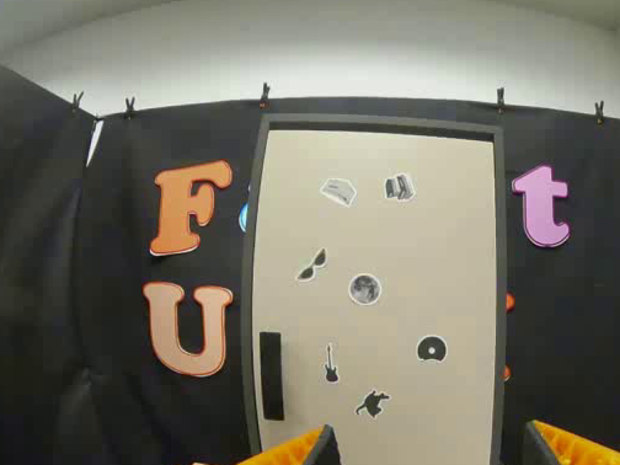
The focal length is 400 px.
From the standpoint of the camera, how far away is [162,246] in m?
1.148

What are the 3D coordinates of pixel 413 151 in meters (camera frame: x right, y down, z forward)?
(0.148, -0.138, 0.570)

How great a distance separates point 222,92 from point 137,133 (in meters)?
0.474

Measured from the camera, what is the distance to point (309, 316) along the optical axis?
53.6cm

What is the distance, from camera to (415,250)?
21.19 inches

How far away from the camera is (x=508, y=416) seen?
0.861 meters

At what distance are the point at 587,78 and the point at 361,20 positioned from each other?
1.153m

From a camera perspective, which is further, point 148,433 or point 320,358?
point 148,433

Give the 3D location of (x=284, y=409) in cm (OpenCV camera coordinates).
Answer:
(-4.9, 27.4, 51.1)

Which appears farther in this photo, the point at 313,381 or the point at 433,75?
the point at 433,75

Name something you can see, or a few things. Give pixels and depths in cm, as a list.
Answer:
- black vertical handle (272, 374): 49.6 cm
- shoe cabinet (377, 335): 51.9 cm

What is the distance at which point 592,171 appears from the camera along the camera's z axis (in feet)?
3.219

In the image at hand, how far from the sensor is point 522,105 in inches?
43.18

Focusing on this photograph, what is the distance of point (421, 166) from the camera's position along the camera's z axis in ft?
1.851

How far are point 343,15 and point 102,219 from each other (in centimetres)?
146.4

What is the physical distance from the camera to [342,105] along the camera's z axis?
1.182m

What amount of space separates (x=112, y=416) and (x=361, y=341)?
3.229 feet
